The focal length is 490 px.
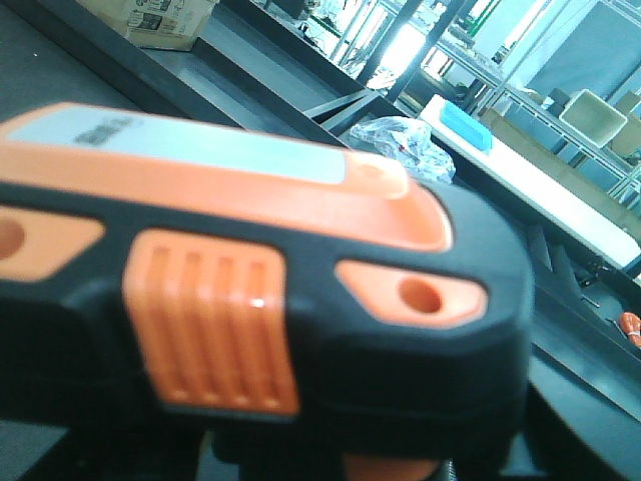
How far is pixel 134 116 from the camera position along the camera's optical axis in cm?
9.1

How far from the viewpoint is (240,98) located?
0.96 m

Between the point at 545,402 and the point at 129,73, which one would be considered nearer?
the point at 545,402

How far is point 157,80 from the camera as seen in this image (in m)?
0.73

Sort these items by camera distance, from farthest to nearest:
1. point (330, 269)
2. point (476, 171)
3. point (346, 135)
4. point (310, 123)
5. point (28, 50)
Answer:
point (476, 171) > point (346, 135) > point (310, 123) > point (28, 50) > point (330, 269)

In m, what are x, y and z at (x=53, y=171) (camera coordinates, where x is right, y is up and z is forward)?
(-0.036, 0.007, 0.068)

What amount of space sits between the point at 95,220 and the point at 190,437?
4.4 cm

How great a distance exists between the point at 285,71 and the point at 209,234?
152.9 cm

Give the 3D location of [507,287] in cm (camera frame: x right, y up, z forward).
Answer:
(2.4, -0.8, 6.3)

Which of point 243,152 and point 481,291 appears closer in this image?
point 481,291

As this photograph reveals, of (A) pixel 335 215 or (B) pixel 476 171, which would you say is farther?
(B) pixel 476 171

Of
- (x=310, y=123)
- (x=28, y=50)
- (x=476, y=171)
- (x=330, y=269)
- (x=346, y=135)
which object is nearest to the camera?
(x=330, y=269)

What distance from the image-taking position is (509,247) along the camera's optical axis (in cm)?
7.2

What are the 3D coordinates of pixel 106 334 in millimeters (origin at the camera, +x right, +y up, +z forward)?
(-24, -13, 58)

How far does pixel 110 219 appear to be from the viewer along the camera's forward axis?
0.205 feet

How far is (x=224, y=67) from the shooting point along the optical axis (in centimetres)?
99.5

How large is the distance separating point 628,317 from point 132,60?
4.704 feet

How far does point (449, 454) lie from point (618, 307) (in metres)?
1.75

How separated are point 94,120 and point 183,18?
0.91 meters

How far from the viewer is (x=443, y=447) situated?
65 millimetres

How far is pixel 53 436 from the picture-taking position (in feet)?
1.15

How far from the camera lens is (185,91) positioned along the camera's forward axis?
0.72 meters

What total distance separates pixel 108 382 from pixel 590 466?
0.220 feet
